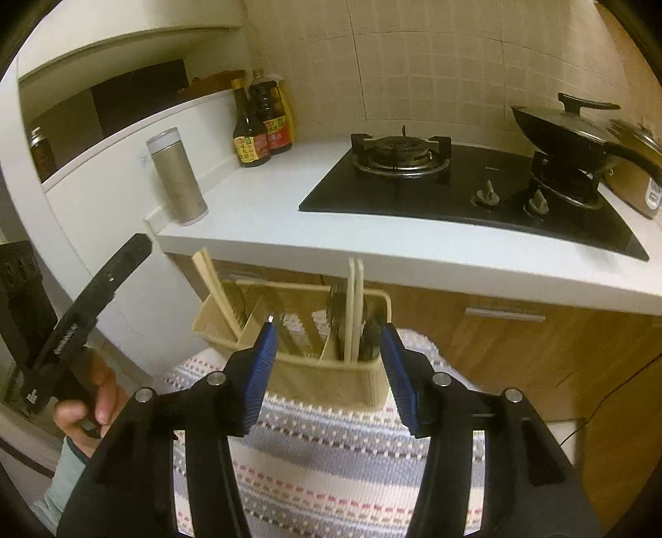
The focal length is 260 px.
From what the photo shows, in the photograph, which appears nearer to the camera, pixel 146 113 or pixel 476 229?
pixel 476 229

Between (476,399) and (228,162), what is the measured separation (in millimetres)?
768

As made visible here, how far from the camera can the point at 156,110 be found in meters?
0.64

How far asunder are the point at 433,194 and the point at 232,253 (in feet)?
1.16

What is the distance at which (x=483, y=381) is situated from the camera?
46.4 cm

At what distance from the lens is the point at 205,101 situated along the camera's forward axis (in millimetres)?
520

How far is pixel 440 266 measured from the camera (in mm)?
286

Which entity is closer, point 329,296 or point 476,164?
point 329,296

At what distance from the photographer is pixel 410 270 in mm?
306

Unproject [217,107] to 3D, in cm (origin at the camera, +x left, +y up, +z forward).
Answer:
(32.5, 46.1, 56.6)

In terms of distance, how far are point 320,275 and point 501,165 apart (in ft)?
1.64

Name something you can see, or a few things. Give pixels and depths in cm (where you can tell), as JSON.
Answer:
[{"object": "lidded wok", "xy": [579, 128]}, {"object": "tall flask", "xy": [178, 178], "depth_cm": 40.2}, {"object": "white counter", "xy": [257, 207], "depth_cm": 45.7}, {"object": "striped woven mat", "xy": [331, 464], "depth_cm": 22.6}, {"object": "beige utensil caddy", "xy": [327, 381], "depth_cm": 20.9}]

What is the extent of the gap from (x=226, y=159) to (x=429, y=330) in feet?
2.23

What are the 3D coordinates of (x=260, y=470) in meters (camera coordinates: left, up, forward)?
(0.085, -0.242, 0.227)

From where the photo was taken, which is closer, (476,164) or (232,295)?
(232,295)

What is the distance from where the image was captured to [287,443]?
0.827 feet

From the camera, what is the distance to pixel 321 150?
681mm

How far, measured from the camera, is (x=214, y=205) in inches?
20.05
